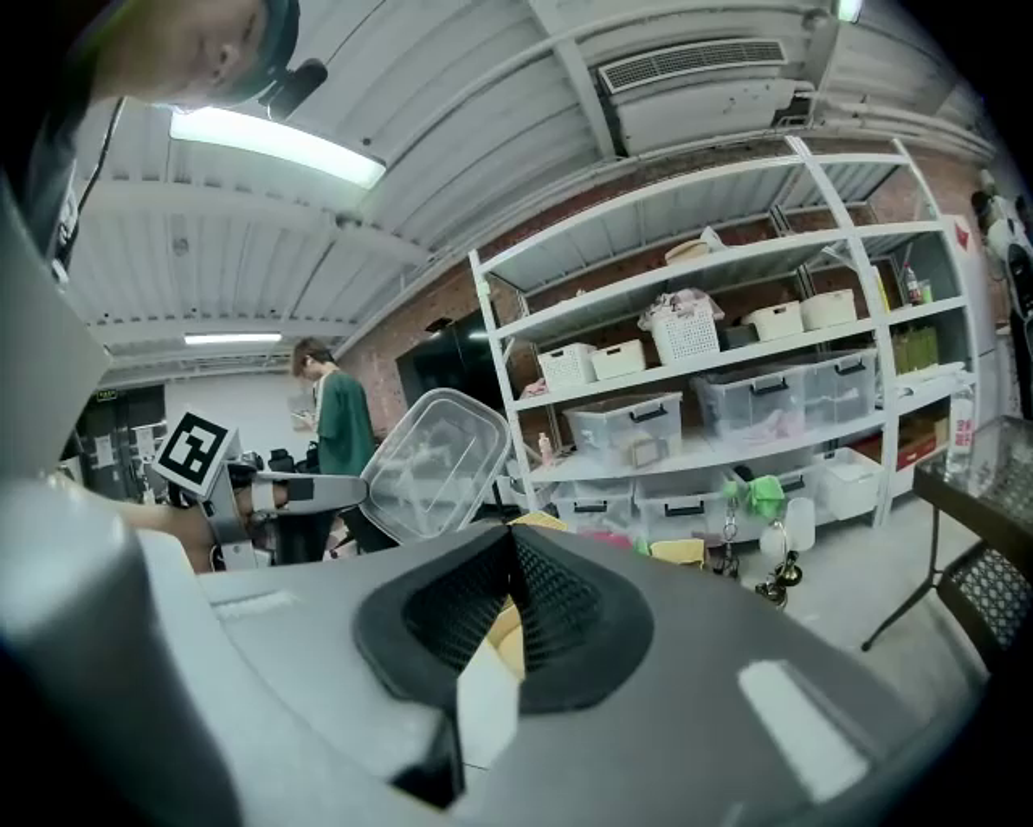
Question: Measure the width of the lid located at (431,472) from the image. Use centimetres. Just the number.
Answer: 12

Question: From the camera, how far is the lid located at (431,472)? Use centimetres. Just the number.
Answer: 25

